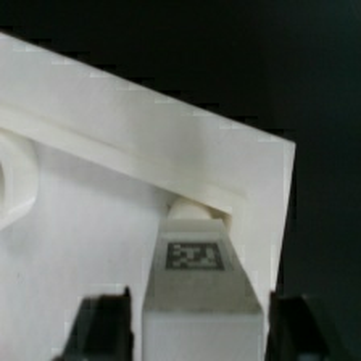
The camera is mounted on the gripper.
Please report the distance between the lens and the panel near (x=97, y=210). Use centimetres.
about 16.2 cm
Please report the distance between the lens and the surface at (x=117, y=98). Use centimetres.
about 13.0 cm
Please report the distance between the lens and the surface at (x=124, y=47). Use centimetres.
about 15.4 cm
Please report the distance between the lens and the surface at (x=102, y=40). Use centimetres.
about 15.4 cm
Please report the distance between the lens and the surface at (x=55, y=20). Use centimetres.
about 15.4 cm
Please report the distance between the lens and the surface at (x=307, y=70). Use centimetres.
about 15.2 cm
